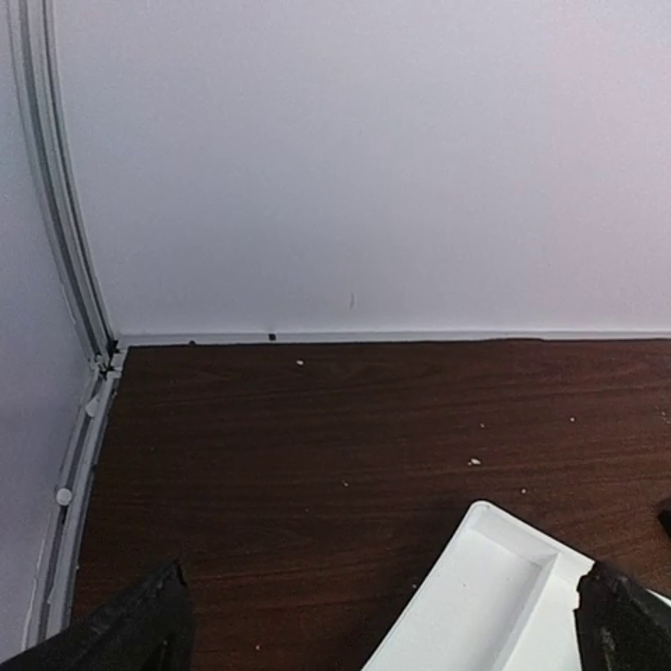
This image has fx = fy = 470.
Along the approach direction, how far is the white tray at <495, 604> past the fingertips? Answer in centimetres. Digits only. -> 15.4
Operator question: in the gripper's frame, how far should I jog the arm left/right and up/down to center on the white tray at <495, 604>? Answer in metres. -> right by 0.087 / down by 0.233
